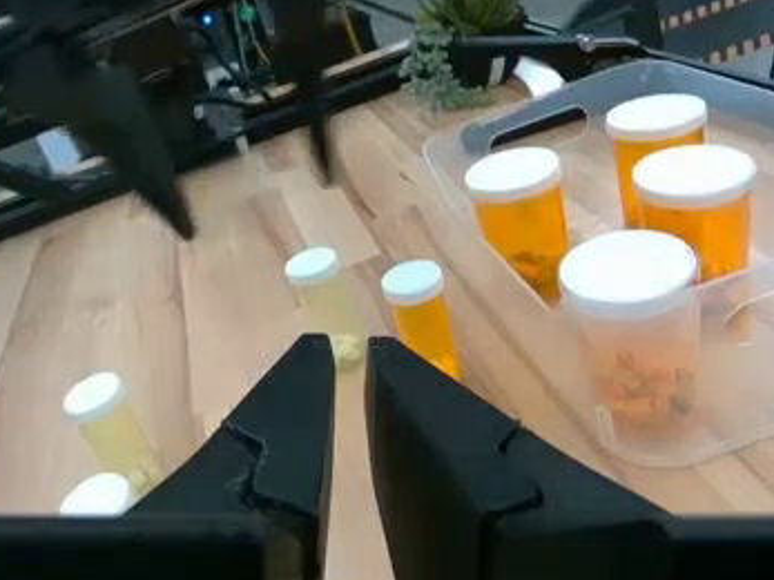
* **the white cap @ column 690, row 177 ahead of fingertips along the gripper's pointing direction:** 19.2 cm.
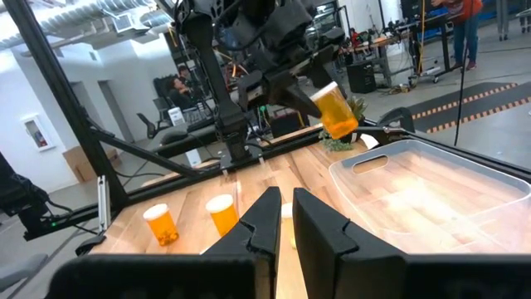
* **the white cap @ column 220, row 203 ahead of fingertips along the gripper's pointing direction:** 27.9 cm.
